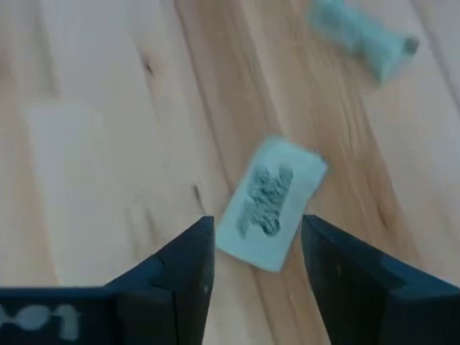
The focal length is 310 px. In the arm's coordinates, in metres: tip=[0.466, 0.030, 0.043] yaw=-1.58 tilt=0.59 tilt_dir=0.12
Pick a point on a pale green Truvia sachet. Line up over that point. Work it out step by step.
Pale green Truvia sachet: at (257, 225)
Going straight down, the gripper lands at: (262, 235)
Error right in the picture ~ -0.002 m
Error up in the picture ~ 0.005 m
Picture right, in the arm's axes = (cos(yaw), sin(yaw)) = (cos(-1.58), sin(-1.58)) = (-0.009, -1.000)
Picture up, in the arm's axes = (-sin(yaw), cos(yaw)) = (1.000, -0.009)
Move = error right * picture right + error up * picture up = -0.002 * (-0.009, -1.000) + 0.005 * (1.000, -0.009) = (0.005, 0.002) m
New position = tip + move = (0.466, 0.030) + (0.005, 0.002) = (0.471, 0.032) m
Distance to move = sqrt(0.005**2 + 0.002**2) = 0.005 m
Lined up before the move (within 0.02 m)? 0.005 < 0.02, so yes
